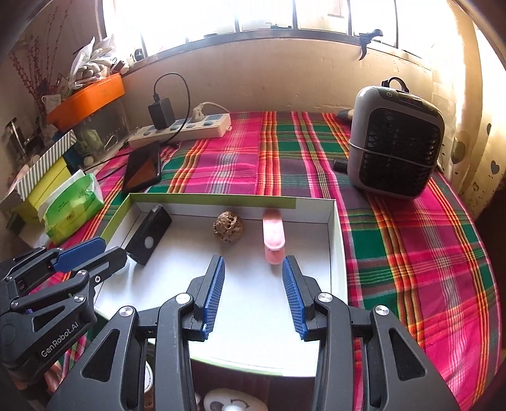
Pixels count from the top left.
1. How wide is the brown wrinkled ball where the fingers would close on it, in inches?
1.1 in
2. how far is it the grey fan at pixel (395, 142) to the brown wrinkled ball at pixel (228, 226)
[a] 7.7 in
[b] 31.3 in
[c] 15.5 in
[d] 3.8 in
[a] 7.7 in
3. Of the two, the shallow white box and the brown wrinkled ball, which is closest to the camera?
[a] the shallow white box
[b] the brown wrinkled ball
[a] the shallow white box
